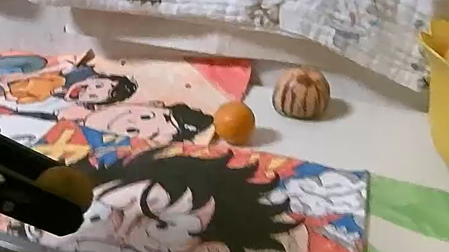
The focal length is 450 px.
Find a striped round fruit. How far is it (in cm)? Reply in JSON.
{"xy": [300, 92], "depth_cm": 38.9}
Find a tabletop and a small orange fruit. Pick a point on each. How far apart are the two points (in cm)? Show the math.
Tabletop: pixel (387, 140), depth ≈ 37.5 cm
Small orange fruit: pixel (235, 121), depth ≈ 35.4 cm
Difference across the image ≈ 13.4 cm
Depth difference = 37.5 − 35.4 = 2.1 cm
Total distance = √(difference across the image² + depth difference²) = √(13.4² + 2.1²) = 13.6 cm
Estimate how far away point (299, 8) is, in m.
0.39
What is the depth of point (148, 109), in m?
0.42
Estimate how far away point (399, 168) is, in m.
0.34
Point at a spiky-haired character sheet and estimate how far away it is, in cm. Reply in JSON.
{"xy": [217, 206], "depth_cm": 29.0}
